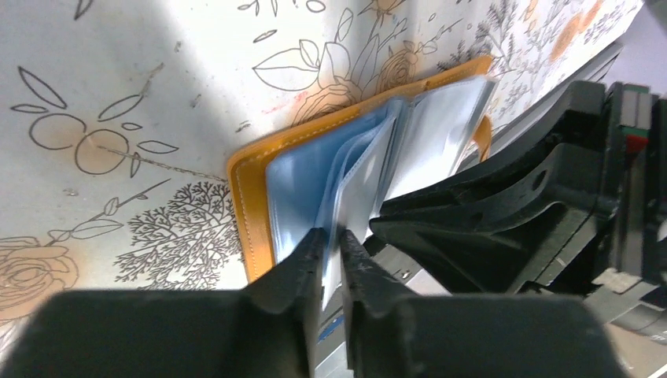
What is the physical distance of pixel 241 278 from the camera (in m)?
0.15

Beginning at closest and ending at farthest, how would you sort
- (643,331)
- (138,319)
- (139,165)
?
(138,319) < (139,165) < (643,331)

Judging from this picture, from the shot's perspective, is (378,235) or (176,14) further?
(378,235)

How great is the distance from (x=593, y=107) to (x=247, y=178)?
0.12 meters

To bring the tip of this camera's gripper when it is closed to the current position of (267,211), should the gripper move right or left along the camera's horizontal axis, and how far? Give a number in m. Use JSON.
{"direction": "left", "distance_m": 0.025}

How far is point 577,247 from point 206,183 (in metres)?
0.12

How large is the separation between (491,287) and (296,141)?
0.10 meters

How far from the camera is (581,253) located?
0.351ft

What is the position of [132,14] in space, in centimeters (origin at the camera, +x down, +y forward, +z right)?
(-3.8, 7.1, -4.3)

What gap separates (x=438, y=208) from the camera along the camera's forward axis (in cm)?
16.2

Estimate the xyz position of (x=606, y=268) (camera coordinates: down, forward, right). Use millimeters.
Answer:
(19, 85, 69)

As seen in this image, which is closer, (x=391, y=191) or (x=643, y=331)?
(x=643, y=331)

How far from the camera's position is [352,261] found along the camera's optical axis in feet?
0.33

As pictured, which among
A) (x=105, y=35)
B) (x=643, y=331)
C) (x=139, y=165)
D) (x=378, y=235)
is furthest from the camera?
(x=378, y=235)

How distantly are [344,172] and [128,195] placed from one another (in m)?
0.08

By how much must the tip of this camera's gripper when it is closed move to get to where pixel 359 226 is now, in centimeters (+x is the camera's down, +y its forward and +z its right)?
(-0.2, 2.4, 1.5)

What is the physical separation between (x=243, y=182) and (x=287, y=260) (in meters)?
0.03

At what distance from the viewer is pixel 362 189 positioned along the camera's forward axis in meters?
0.15

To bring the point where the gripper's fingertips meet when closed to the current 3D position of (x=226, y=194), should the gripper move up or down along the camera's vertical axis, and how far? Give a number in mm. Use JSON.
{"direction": "up", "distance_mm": 18}

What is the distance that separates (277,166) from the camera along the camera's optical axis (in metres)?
0.12

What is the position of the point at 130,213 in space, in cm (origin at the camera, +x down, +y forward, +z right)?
(0.6, 9.8, -5.9)

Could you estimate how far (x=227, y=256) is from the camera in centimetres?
14.0

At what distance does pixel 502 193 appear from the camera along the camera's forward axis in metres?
0.13

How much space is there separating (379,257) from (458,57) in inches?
6.13

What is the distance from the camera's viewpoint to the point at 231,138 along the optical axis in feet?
0.35

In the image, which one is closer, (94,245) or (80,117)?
(80,117)

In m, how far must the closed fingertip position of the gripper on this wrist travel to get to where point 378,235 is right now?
0.05
